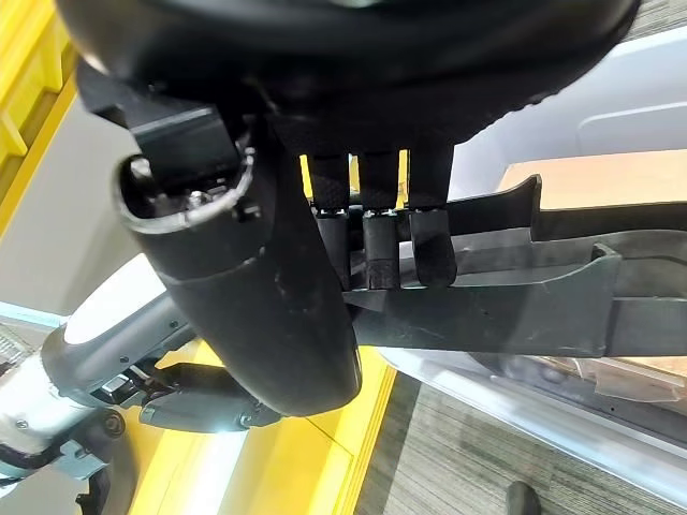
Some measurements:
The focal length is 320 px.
Okay, the point at 278,349 versus the point at 391,308: which one's closer to the camera? point at 278,349
What depth would a depth sensor at the camera report for the point at 22,460, in inches? Digits only. 7.0
I want to know how far the point at 243,252 is from the camera. Measure in inches. Digits only. 2.4
